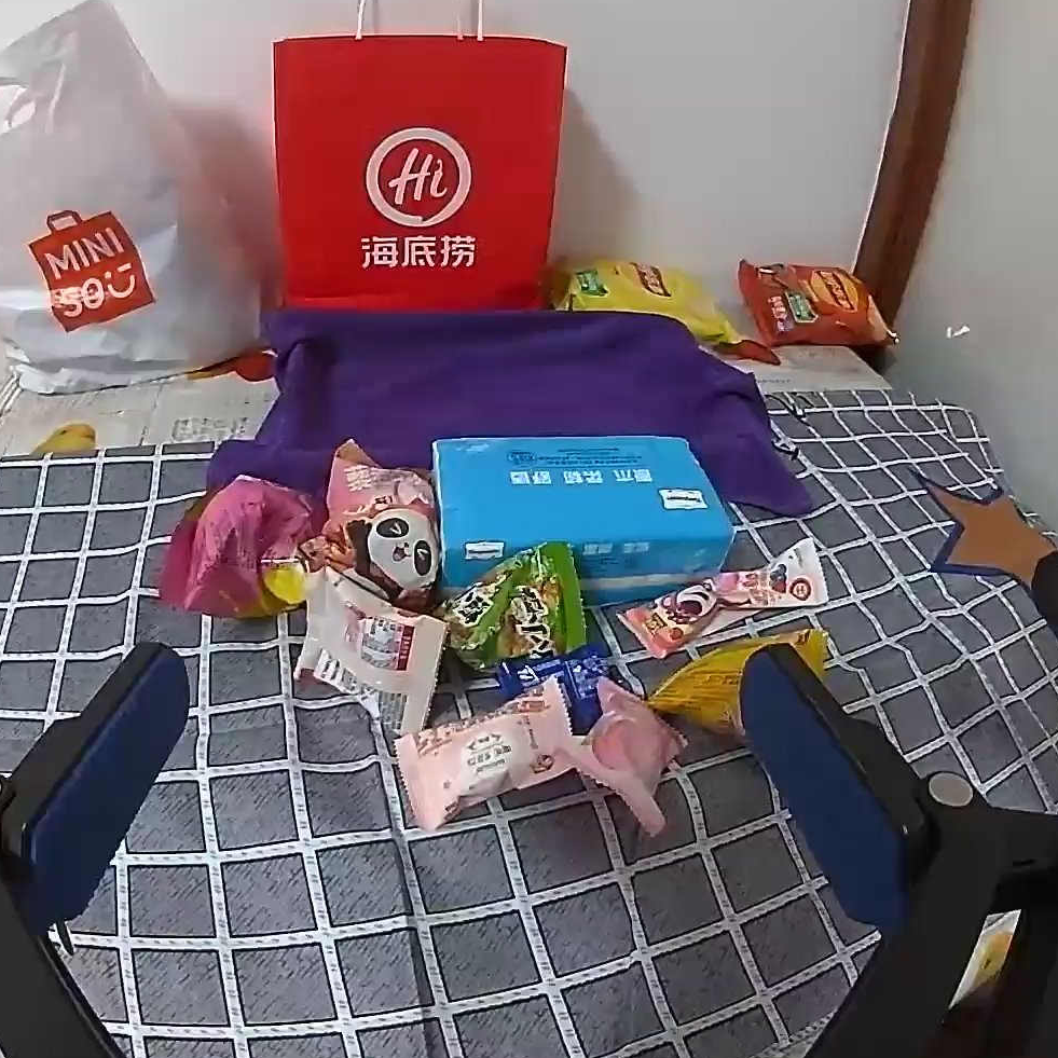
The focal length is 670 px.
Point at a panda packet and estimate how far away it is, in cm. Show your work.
Position in the image: (379, 535)
Opposite edges: (327, 502), (440, 554)
Span in pixels = √((440 - 327)² + (554 - 502)²) = 124 px
Real span ≈ 6.1 cm
Distance = focal length × real span / span in pixels = 670 × 6.1 / 124 = 33.0 cm
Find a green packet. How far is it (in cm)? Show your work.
Position in the image: (522, 607)
Opposite edges: (501, 563), (520, 655)
Span in pixels = √((520 - 501)² + (655 - 563)²) = 94 px
Real span ≈ 4.5 cm
Distance = focal length × real span / span in pixels = 670 × 4.5 / 94 = 32.1 cm
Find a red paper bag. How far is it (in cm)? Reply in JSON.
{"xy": [414, 150], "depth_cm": 48.8}
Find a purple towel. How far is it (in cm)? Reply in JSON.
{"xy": [390, 384], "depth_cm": 52.2}
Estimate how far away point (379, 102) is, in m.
0.459
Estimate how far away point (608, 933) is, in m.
0.212
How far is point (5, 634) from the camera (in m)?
0.302
